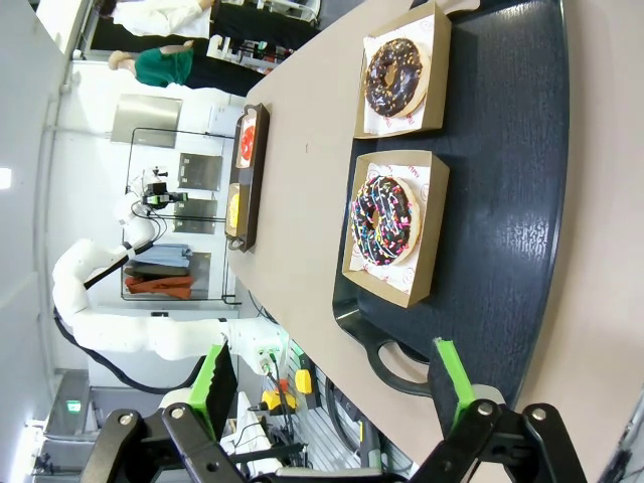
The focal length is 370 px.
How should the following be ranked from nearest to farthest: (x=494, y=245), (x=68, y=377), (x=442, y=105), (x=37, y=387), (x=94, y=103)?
(x=494, y=245) < (x=442, y=105) < (x=37, y=387) < (x=94, y=103) < (x=68, y=377)

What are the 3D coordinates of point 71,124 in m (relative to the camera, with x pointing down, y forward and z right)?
(-1.490, 3.405, -3.024)

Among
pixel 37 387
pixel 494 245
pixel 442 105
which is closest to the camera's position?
pixel 494 245

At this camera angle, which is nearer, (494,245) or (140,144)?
(494,245)

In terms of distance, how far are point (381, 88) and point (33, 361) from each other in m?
4.427

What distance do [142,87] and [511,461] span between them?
4.709m

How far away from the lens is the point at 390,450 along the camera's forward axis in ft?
1.947

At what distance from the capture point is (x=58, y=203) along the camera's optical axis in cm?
348.7

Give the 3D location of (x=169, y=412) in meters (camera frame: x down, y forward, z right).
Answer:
(0.045, 0.088, -0.044)

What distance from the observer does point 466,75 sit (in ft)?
1.004

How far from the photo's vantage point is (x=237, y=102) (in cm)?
412.5

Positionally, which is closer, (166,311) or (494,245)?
(494,245)

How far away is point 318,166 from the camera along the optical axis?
0.592 meters

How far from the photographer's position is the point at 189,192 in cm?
417.3

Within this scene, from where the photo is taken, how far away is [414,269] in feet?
1.078

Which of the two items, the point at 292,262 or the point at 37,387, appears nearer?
the point at 292,262

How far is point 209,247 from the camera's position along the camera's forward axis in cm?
443.5

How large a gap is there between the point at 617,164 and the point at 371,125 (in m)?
0.275

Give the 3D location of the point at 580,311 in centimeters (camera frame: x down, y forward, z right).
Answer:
(4.3, 21.1, 17.8)

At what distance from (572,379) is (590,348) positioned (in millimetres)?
27

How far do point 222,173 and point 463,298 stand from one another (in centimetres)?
430.4

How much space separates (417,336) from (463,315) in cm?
6.8

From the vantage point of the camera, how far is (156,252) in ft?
13.696
